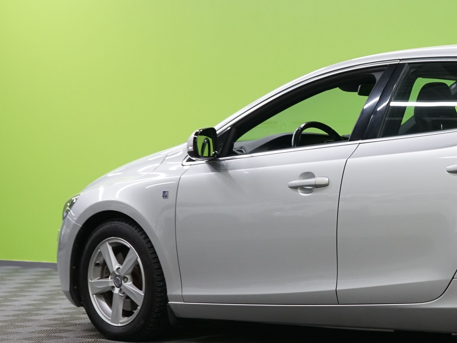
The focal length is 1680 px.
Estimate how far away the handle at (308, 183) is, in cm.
733.3
